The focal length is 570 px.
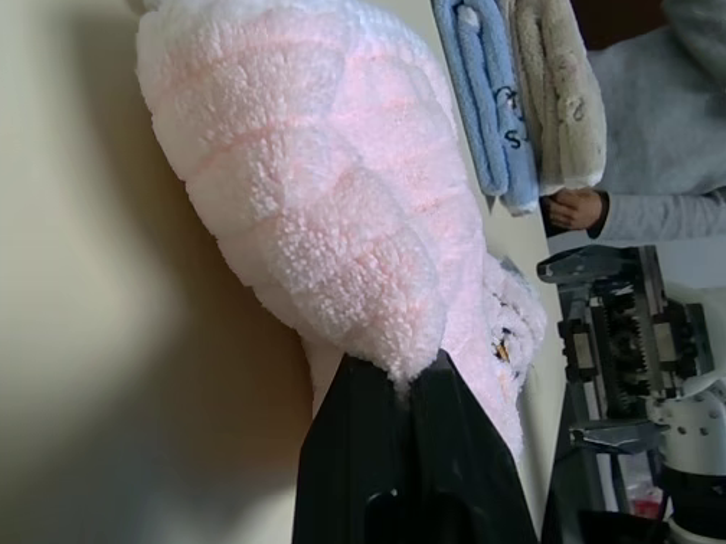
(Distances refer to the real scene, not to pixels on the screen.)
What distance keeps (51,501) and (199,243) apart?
0.065 metres

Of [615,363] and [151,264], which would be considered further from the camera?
[615,363]

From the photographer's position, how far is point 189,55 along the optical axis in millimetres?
90

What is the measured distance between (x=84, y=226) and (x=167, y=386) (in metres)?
0.037

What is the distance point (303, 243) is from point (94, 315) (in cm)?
4.2

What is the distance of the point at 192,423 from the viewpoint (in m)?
0.122

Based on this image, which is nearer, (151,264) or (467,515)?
(467,515)

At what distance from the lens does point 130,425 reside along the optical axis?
0.352 feet

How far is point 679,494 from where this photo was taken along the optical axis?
0.369 metres

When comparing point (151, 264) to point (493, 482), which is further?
point (151, 264)

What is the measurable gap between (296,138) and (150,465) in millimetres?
70

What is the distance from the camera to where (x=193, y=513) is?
0.117 metres

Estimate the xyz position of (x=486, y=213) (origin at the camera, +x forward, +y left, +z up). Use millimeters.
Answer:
(420, -89, 42)

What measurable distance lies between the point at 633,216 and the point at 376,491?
1005 mm

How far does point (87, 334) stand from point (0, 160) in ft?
0.108

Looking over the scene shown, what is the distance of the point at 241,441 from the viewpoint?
13.5cm

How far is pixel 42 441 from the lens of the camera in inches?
3.57

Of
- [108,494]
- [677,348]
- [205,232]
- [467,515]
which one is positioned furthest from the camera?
[677,348]

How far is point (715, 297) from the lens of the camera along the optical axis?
30.0cm

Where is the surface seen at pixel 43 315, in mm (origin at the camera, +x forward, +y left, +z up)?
(95, 55, -8)

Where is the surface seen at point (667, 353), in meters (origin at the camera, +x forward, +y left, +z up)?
(0.285, -0.149, -0.040)

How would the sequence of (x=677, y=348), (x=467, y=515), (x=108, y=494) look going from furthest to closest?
(x=677, y=348), (x=108, y=494), (x=467, y=515)

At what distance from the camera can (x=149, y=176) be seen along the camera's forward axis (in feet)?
0.406
